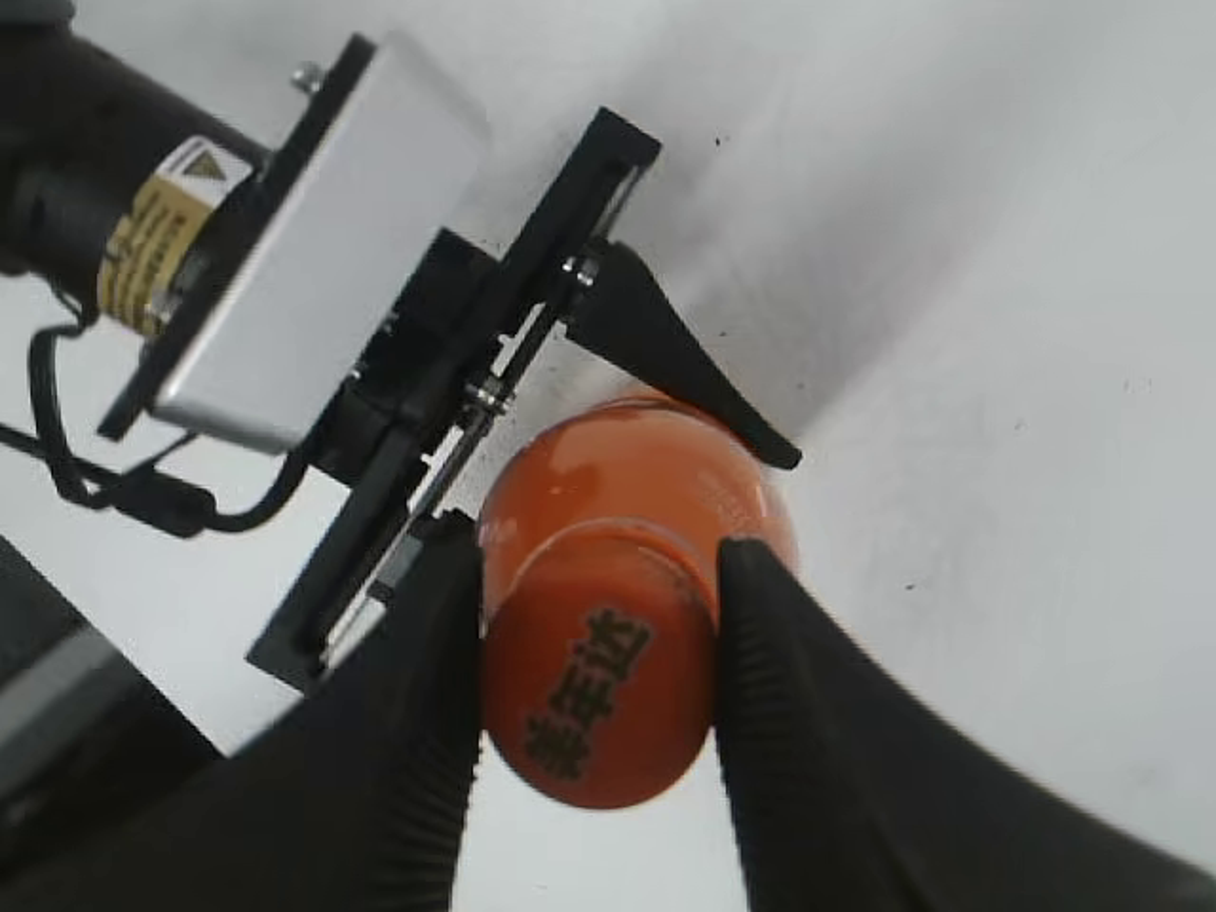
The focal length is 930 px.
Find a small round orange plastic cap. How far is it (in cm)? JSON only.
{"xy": [597, 673], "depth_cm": 10.4}
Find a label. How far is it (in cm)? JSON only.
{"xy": [200, 171], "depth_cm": 19.7}
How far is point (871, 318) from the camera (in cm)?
34.0
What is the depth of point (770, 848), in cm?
9.6
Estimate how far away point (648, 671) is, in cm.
10.4
